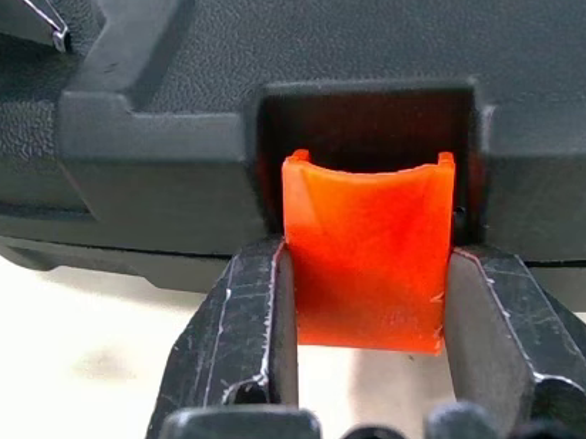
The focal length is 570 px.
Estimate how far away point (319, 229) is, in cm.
9.7
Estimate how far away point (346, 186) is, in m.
0.093
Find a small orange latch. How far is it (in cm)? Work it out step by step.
Pixel: (367, 235)
Edges: (290, 250), (448, 253)
Apparent size = √((448 − 290)² + (253 − 250)²) = 158 px
True size ≈ 2.7 cm
Depth = focal length × true size / apparent size = 570 × 2.7 / 158 = 9.7 cm
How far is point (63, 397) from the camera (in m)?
0.127
